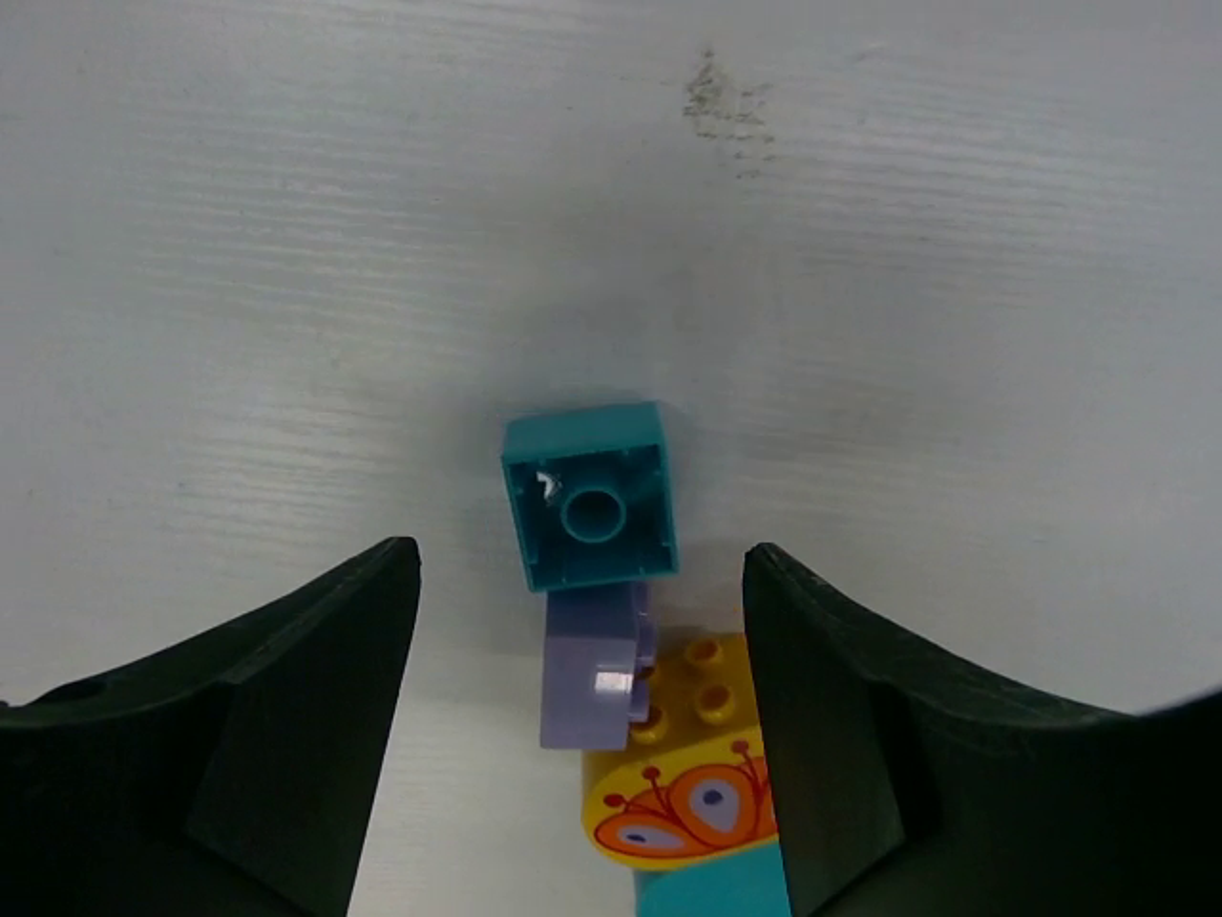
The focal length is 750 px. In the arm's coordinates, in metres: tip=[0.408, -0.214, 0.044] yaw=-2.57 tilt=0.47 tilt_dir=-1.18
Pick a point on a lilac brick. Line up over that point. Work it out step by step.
Lilac brick: at (589, 669)
Going straight down, the gripper lands at: (574, 544)
Error right in the picture ≈ 0.002 m
Error up in the picture ≈ -0.025 m
Picture right, in the arm's axes = (cos(yaw), sin(yaw)) = (cos(-2.57), sin(-2.57)) = (-0.841, -0.541)
Picture up, in the arm's axes = (-sin(yaw), cos(yaw)) = (0.541, -0.841)
Move = error right × picture right + error up × picture up = 0.002 × (-0.841, -0.541) + (-0.025) × (0.541, -0.841) = (-0.015, 0.020) m
Goal = tip + move = (0.408, -0.214) + (-0.015, 0.020) = (0.393, -0.194) m
Length of the move = √((-0.015)² + 0.020²) = 0.025 m
Lined up to begin with (within 0.02 m)? 0.025 ≥ 0.02, so no
